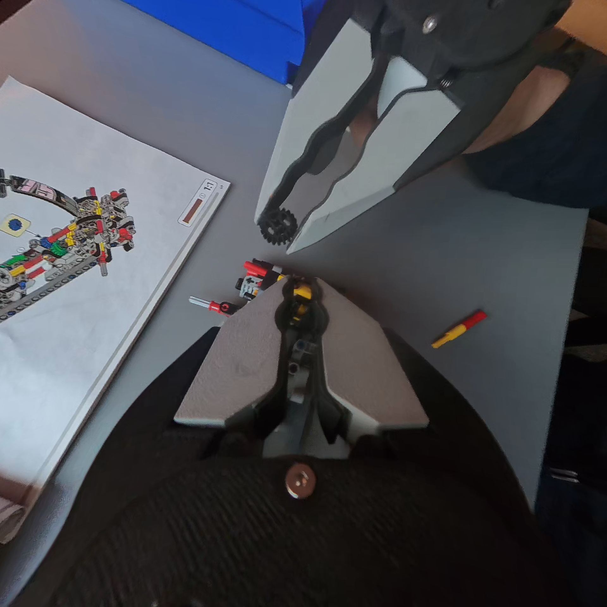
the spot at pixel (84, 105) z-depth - 9 in
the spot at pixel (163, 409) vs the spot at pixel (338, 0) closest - the spot at pixel (163, 409)
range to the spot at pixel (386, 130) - 5 in
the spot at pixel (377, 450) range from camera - 2 in
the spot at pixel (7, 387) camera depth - 6 in
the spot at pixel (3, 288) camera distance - 7 in
